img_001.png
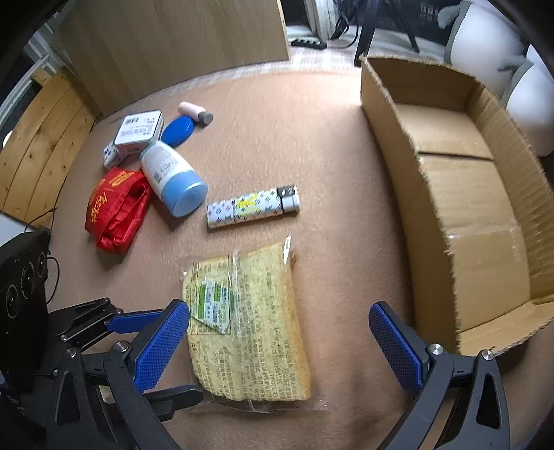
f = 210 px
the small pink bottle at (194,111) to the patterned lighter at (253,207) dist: 18cm.
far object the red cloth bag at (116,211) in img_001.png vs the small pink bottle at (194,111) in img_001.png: The small pink bottle.
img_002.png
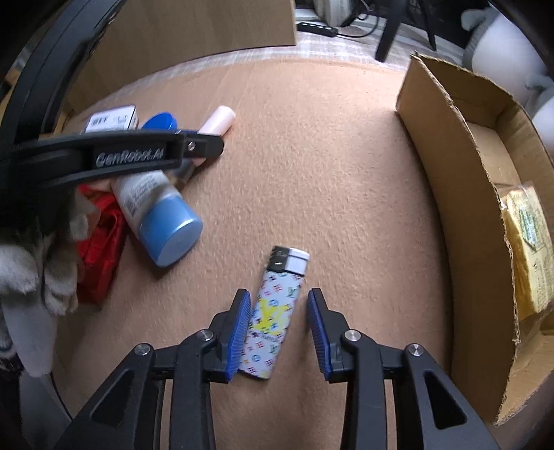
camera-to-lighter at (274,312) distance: 12cm.
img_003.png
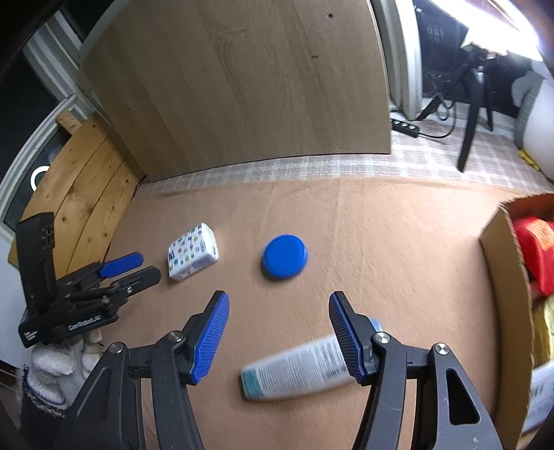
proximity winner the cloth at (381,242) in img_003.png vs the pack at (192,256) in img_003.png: The cloth.
